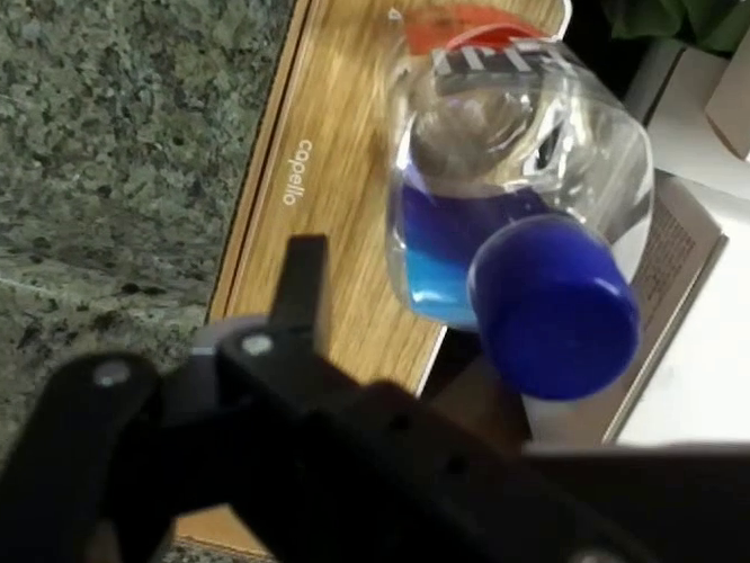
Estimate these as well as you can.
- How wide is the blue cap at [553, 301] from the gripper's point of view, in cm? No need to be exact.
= 3
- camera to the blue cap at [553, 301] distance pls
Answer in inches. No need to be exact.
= 6
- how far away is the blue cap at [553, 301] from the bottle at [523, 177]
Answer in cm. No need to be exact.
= 5
